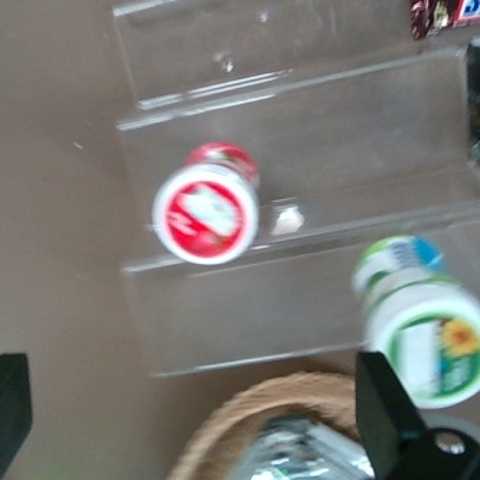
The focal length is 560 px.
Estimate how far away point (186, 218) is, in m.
0.303
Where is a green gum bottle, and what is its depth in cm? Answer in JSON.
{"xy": [430, 325], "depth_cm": 24.3}
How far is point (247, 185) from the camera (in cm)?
31.1
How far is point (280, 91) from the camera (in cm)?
45.3
